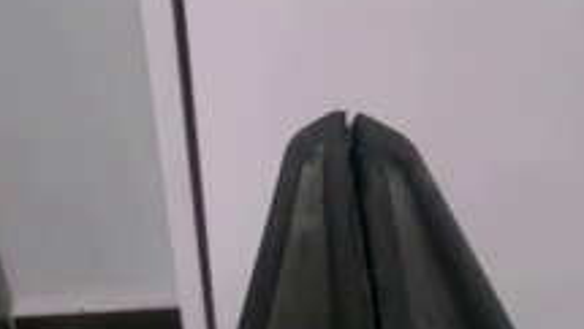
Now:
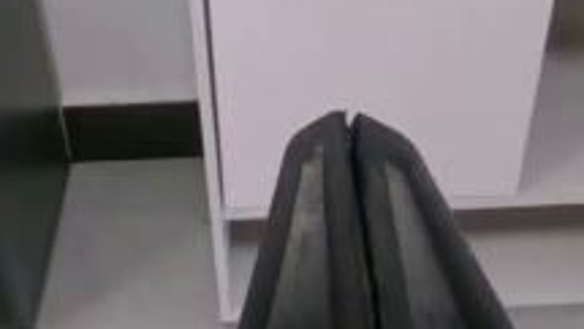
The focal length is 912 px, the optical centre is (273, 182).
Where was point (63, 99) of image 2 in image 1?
[14, 308]
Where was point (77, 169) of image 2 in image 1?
out of view
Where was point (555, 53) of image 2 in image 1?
out of view
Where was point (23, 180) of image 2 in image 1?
out of view
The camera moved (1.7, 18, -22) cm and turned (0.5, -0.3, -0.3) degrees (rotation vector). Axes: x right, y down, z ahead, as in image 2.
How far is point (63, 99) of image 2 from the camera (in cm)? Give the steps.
In image 1: (14, 308)
Lens distortion: small
Corrected for the turn = (14, 308) rotated by (-0.5, 0.3, 0.3) degrees = (18, 315)
Parallax in y = 315 - 99 = 216 px
Pixels from centre = 315 - 182 = 133 px
Depth = (focal length * move down - pixels from centre * move ahead) / parallax = (912 * 18 - 133 * (-22)) / 216 = (16416 - (-2926)) / 216 = 19342 / 216 = 89.5 cm
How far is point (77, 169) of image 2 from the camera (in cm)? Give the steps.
In image 1: out of view, so can't triangulate
Depth ~ 93.3 cm
